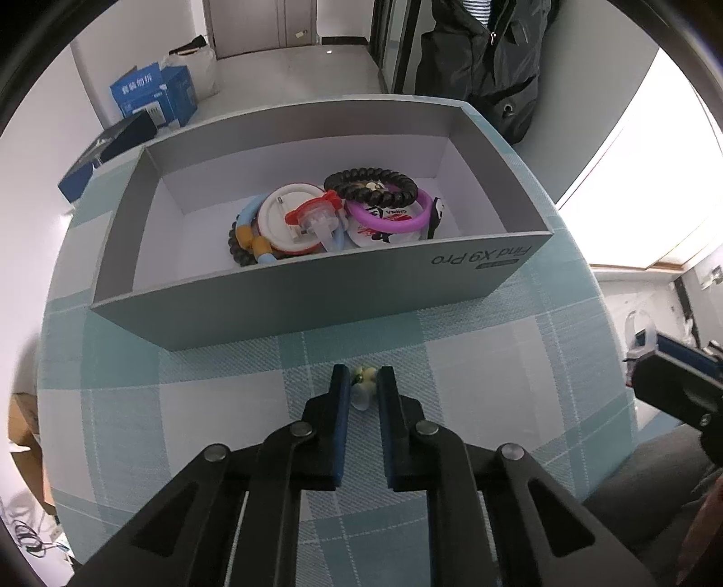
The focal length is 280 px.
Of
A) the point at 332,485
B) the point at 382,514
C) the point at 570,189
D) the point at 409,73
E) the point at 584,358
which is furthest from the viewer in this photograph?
the point at 409,73

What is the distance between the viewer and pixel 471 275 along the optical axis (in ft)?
0.363

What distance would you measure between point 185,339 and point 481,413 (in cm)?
14.7

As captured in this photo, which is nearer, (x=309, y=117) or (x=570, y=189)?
(x=309, y=117)

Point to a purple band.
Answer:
(389,217)

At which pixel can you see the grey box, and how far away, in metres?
(289,294), 0.093 metres

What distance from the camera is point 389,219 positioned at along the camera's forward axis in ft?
0.440

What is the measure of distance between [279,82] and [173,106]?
0.580m

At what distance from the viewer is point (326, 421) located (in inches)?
3.29

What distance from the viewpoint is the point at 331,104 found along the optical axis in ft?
0.374

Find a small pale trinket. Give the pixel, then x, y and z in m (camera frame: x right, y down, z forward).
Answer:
(364, 386), at (0.001, 0.034, 0.116)

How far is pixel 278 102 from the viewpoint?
0.953 meters

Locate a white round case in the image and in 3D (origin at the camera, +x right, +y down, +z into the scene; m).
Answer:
(273, 225), at (-0.045, -0.042, 0.134)

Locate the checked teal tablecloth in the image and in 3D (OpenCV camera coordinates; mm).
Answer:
(475, 343), at (60, 19, 137)

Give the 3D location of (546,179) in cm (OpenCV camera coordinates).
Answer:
(30.1, -20.9, 34.5)

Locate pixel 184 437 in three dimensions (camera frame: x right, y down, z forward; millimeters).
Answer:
(-88, 64, 107)

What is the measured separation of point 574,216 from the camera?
364 millimetres

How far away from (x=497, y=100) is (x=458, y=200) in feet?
0.976

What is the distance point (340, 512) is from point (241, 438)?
5.7 cm

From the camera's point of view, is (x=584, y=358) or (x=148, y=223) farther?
(x=584, y=358)

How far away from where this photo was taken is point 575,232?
0.417 m

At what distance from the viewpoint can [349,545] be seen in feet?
0.312

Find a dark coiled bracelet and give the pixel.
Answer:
[371, 185]
